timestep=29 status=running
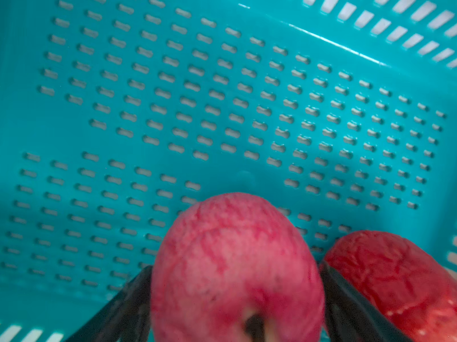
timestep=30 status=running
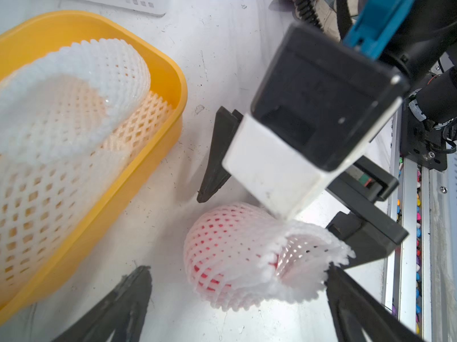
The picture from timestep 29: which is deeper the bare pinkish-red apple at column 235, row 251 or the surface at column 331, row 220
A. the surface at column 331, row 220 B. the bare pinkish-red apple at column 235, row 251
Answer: A
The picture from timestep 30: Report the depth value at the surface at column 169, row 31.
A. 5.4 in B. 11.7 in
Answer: B
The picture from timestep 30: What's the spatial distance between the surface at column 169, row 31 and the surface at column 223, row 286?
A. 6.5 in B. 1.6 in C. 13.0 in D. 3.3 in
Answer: C
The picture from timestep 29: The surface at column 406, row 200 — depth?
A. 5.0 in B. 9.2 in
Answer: A
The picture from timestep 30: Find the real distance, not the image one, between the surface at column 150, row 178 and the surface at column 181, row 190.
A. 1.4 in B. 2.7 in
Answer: A
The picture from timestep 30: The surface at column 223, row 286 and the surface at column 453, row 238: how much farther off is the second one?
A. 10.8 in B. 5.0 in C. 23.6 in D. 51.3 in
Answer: B
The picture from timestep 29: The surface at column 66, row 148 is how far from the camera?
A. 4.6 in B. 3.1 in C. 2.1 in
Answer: A
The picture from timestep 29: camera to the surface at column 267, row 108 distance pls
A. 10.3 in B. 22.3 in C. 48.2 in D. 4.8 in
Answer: D
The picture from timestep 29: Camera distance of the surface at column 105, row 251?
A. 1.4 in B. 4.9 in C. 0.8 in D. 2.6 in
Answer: B
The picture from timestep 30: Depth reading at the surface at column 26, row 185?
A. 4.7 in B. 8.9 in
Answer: A
